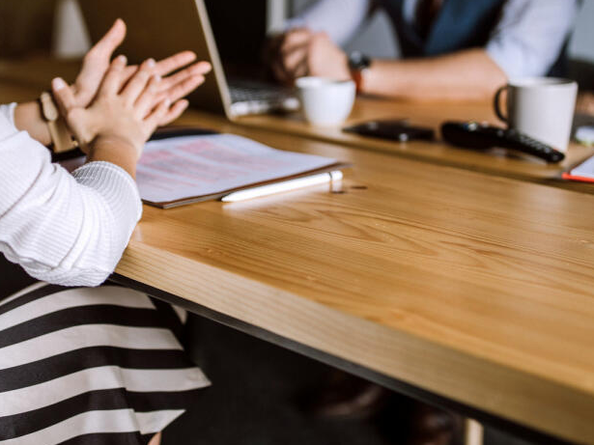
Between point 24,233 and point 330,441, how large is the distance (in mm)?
1191

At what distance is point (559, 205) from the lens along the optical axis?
914 mm

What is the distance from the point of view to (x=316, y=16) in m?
2.18

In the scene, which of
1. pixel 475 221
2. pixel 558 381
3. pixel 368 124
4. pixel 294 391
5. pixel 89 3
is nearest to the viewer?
pixel 558 381

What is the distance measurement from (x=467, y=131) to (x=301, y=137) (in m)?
0.25

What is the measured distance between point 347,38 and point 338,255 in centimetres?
167

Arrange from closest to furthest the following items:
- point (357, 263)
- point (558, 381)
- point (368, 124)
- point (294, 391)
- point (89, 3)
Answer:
1. point (558, 381)
2. point (357, 263)
3. point (368, 124)
4. point (89, 3)
5. point (294, 391)

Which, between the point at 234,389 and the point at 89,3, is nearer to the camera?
the point at 89,3

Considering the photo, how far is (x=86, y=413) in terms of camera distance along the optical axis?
35.3 inches

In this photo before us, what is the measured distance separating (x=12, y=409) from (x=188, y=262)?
31 centimetres

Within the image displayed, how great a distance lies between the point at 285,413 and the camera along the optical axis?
1.83 metres

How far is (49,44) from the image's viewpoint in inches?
193

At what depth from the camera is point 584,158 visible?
114 cm

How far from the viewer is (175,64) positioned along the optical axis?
1022 millimetres

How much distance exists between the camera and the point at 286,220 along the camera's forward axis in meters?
0.83

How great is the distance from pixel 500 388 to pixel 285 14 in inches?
125

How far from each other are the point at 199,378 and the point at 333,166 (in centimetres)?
33

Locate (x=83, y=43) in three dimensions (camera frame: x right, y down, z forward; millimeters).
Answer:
(-1004, -841, 3637)

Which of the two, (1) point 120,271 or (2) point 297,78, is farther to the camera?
(2) point 297,78

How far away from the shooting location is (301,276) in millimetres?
667

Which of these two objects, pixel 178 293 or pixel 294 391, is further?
pixel 294 391

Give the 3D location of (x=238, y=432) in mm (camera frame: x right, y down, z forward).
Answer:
(-132, 466, 1751)

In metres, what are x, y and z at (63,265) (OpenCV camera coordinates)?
(-0.21, 0.04, 0.70)
